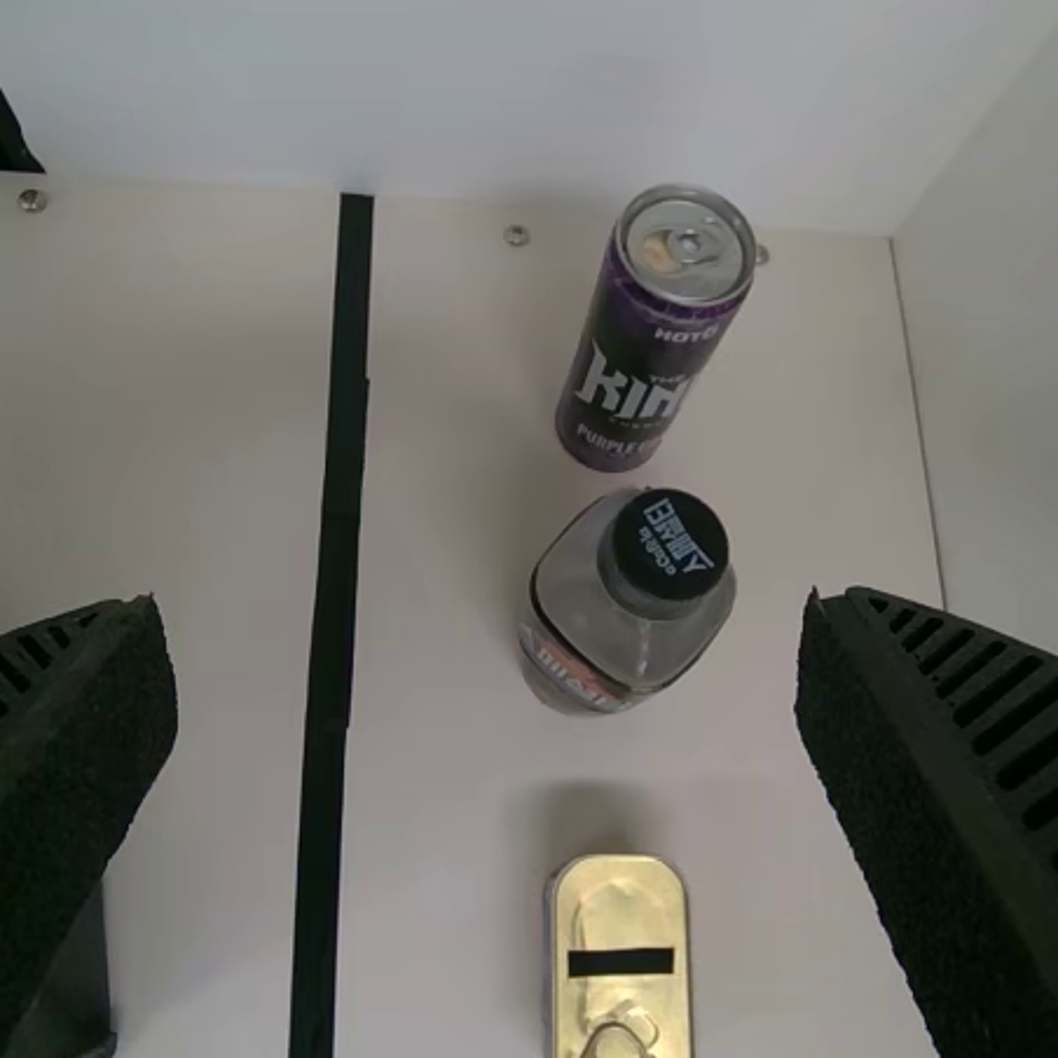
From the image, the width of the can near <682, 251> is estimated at 51 mm.
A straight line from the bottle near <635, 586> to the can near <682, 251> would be 137 mm long.
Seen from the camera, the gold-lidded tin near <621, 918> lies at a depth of 366 mm.
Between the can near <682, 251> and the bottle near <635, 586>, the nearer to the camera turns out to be the bottle.
